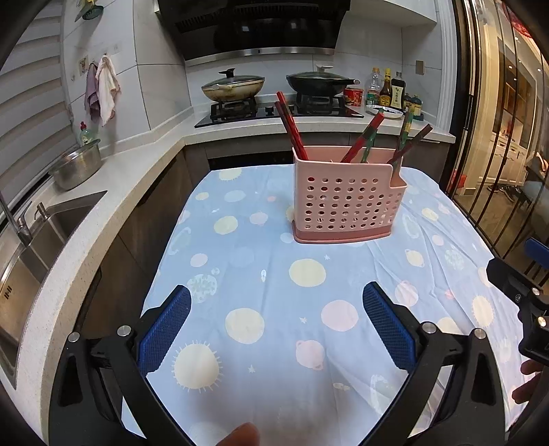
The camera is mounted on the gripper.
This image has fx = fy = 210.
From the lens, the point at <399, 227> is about 361 mm away.
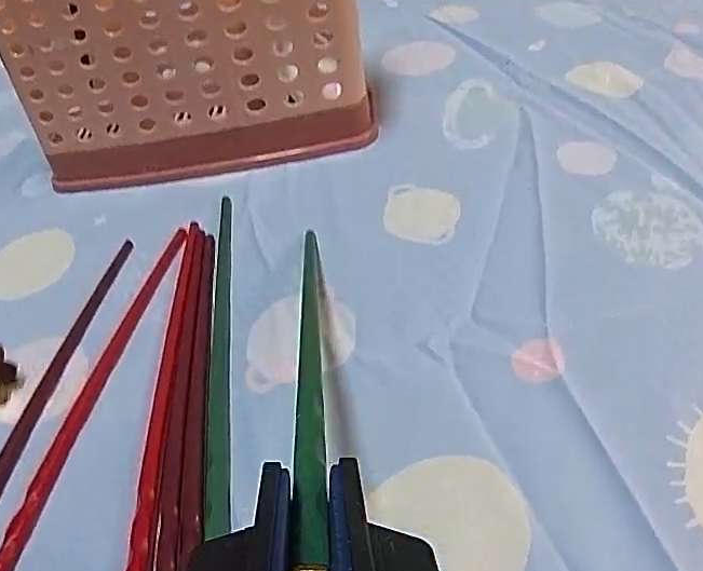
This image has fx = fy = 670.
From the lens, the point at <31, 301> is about 284 mm away.
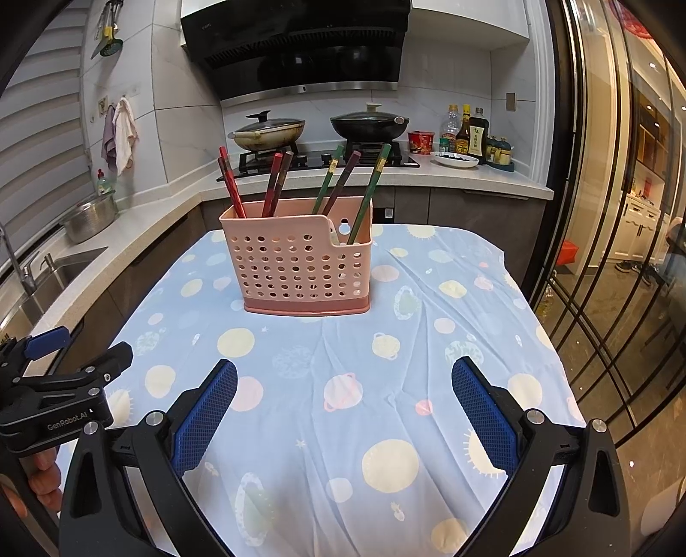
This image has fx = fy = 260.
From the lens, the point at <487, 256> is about 480 mm away.
